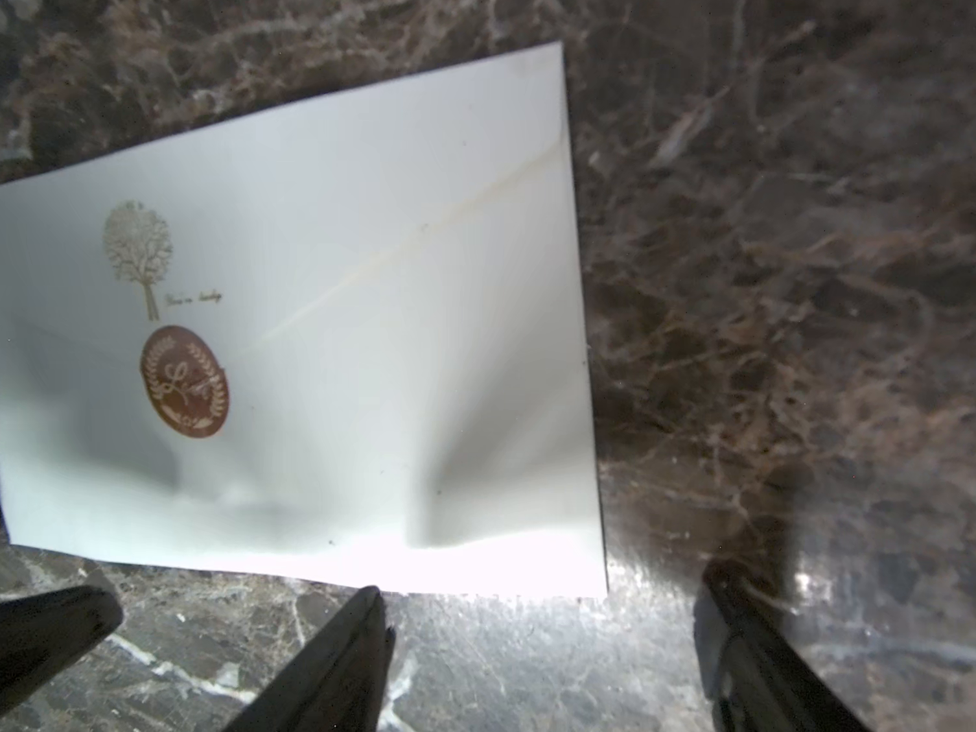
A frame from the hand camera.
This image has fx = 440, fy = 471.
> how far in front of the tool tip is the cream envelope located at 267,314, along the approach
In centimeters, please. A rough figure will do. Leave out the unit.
4
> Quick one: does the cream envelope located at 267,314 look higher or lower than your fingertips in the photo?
higher
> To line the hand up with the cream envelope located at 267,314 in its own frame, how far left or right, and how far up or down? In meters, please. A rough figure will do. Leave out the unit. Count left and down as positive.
(+0.07, -0.05)
